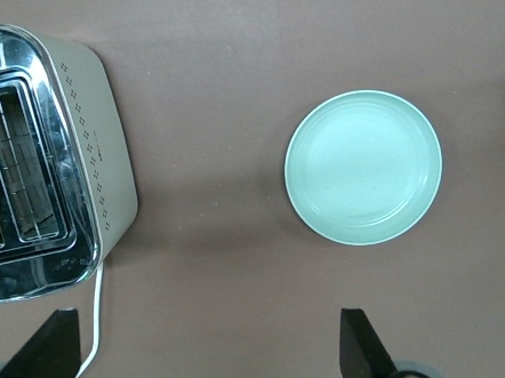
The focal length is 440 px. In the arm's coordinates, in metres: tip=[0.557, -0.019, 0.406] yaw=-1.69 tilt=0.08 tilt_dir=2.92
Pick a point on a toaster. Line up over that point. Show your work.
Toaster: at (88, 159)
Where the gripper would land: (234, 144)
Error right in the picture ≈ -0.135 m
Error up in the picture ≈ 0.013 m (measured in the arm's xy plane; from this camera angle, the point appears below the landing spot)
Picture right, in the arm's axes = (cos(yaw), sin(yaw)) = (cos(-1.69), sin(-1.69)) = (-0.119, -0.993)
Picture up, in the arm's axes = (-sin(yaw), cos(yaw)) = (0.993, -0.119)
Move = error right × picture right + error up × picture up = -0.135 × (-0.119, -0.993) + 0.013 × (0.993, -0.119) = (0.029, 0.133) m
New position = tip + move = (0.557, -0.019) + (0.029, 0.133) = (0.586, 0.114) m
Distance to move = √(0.029² + 0.133²) = 0.136 m
Lined up before moving (within 0.02 m)? 0.136 ≥ 0.02, so no
